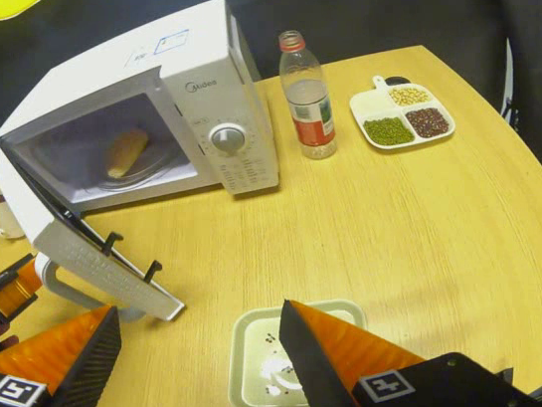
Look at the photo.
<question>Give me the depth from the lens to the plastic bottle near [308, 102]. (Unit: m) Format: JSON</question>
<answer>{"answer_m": 0.40}</answer>
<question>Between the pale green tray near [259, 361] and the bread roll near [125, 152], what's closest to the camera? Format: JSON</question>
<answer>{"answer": "pale green tray"}</answer>
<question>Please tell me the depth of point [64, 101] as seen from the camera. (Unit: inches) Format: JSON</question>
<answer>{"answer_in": 14}</answer>
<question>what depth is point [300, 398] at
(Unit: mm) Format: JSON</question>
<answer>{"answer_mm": 282}</answer>
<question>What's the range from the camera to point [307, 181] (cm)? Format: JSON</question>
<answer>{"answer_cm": 48}</answer>
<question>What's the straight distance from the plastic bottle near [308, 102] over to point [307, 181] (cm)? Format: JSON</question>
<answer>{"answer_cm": 13}</answer>
